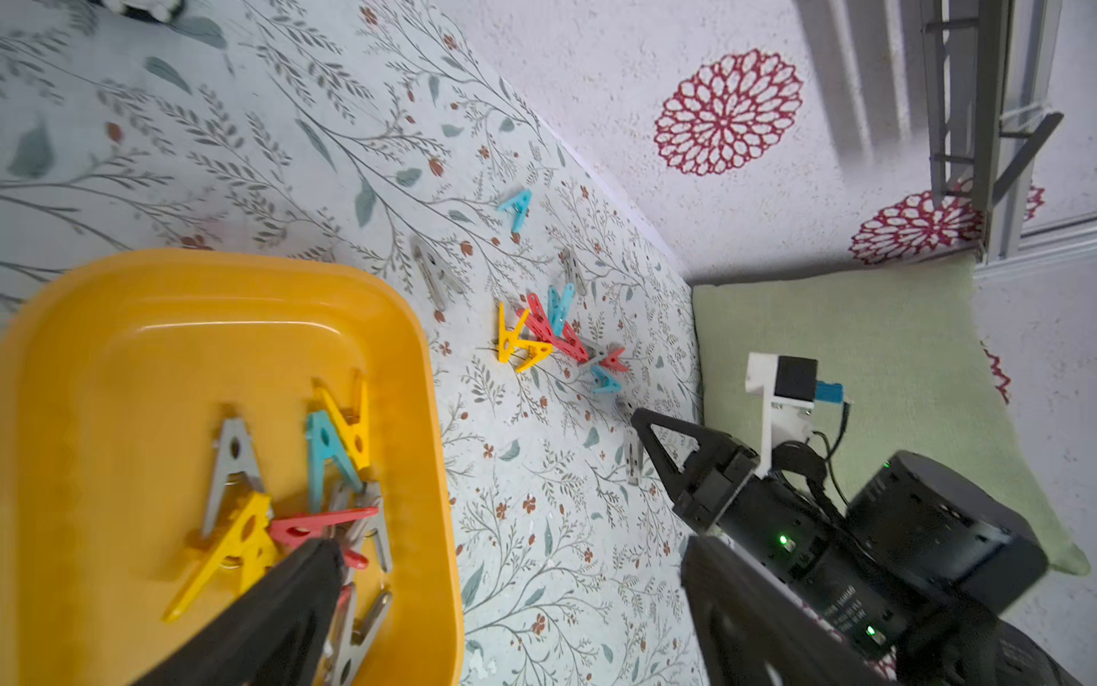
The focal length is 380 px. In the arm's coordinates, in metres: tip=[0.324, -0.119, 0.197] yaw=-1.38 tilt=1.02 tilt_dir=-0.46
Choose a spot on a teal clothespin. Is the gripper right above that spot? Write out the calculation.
Teal clothespin: pixel (325, 449)
Going straight down, the gripper lands at: (293, 499)
Error right in the image ≈ 0.011 m
Error up in the image ≈ 0.027 m
Image right, in the arm's axes = (cos(yaw), sin(yaw)) = (cos(-1.38), sin(-1.38)) = (0.190, -0.982)
Image up, in the arm's axes = (-sin(yaw), cos(yaw)) = (0.982, 0.190)
Move = error right × image right + error up × image up = 0.011 × (0.190, -0.982) + 0.027 × (0.982, 0.190) = (0.029, -0.006) m
Target = tip + move = (0.324, -0.119) + (0.029, -0.006) = (0.353, -0.125) m
Length of the move = √(0.029² + (-0.006)²) = 0.030 m
Lined up (within 0.02 m)? 0.030 ≥ 0.02, so no
